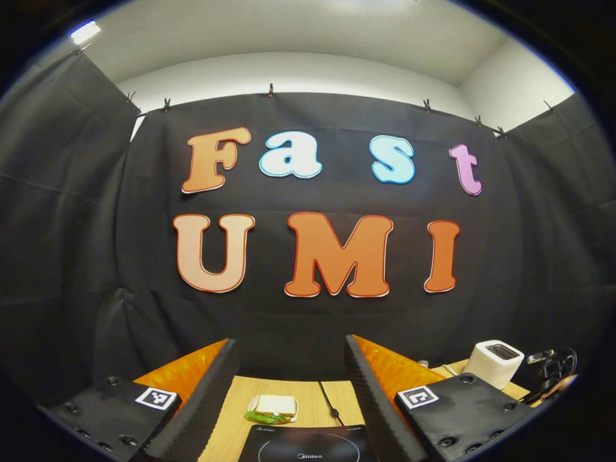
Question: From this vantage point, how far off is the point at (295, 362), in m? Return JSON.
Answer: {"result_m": 0.639}

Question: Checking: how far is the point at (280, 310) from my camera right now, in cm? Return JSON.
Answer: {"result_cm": 66.1}

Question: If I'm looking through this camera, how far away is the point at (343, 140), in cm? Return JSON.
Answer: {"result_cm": 73.6}

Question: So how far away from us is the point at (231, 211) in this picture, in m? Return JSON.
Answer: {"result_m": 0.688}

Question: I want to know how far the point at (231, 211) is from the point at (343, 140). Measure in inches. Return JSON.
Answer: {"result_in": 19.0}

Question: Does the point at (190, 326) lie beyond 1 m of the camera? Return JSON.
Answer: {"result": false}

